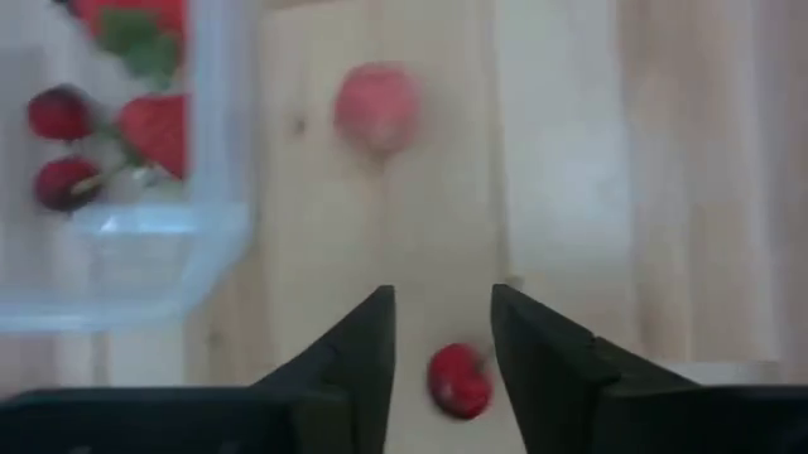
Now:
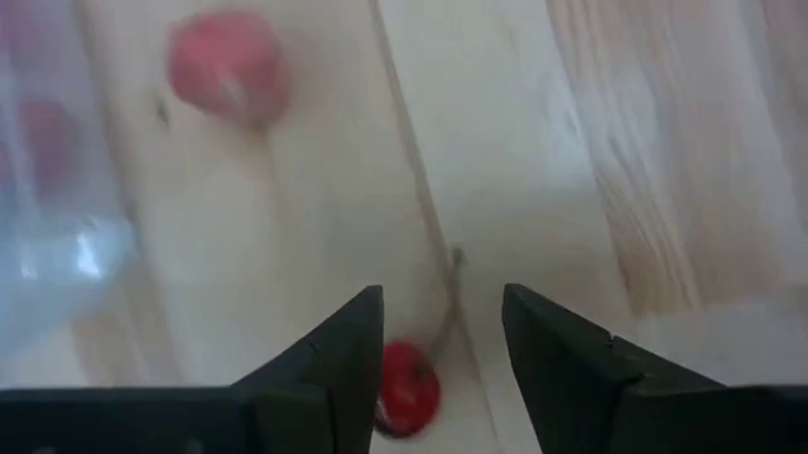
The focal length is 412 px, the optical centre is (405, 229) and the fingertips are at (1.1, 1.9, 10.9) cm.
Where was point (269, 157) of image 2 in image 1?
[383, 180]
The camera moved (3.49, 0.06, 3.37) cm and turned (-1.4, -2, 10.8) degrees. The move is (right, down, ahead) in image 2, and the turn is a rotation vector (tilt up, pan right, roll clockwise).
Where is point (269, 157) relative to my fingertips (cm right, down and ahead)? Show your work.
Same point in image 1: (383, 180)
Lens distortion: small
Corrected for the turn = (383, 180) rotated by (1.4, 2, -10.8) degrees = (388, 174)
Disparity in x = 388 - 269 = 119 px
Pixels from centre = 388 - 405 = -17 px
Depth = (focal length * move right - pixels from centre * move ahead) / disparity = (412 * 3.49 - (-17) * 3.37) / 119 = (1437.88 - (-57.29)) / 119 = 1495.17 / 119 = 12.6 cm
Right of the camera = (x - centre x) * depth / focal length = (269 - 405) * 12.6 / 412 = -4.2 cm
Down from the camera = (y - centre y) * depth / focal length = (157 - 229) * 12.6 / 412 = -2.2 cm
From the fingertips = (right, down, depth) - fingertips = (-4.2, -2.2, 12.6) - (1.1, 1.9, 10.9) = (-5.3, -4.1, 1.7) cm
Between the fingers? no
